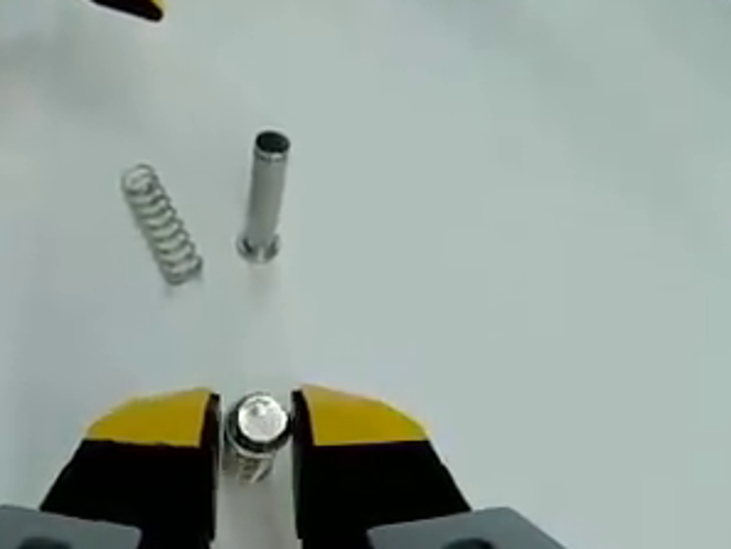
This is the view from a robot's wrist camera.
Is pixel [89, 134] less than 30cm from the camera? yes
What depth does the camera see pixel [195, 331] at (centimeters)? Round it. 18cm, roughly.
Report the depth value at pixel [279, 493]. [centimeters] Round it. Pixel [279, 493] sits about 16cm away.
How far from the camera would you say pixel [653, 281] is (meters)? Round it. Somewhere near 0.25m.
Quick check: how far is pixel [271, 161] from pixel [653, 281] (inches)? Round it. It comes to 8in.
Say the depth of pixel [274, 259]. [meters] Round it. Around 0.20m.
